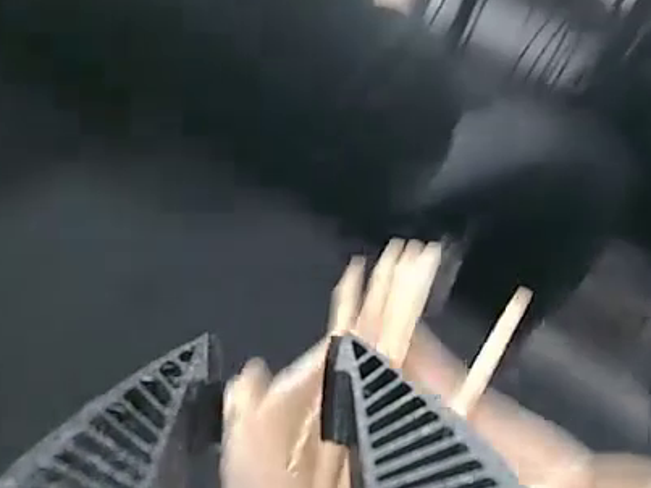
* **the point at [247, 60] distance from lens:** 16.8in.
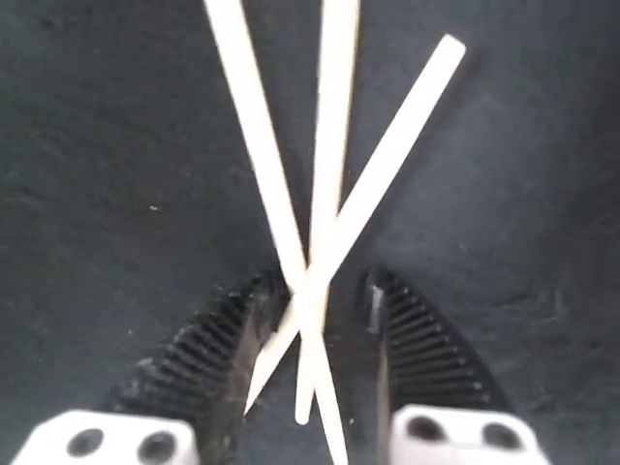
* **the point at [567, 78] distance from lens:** 3.8in.
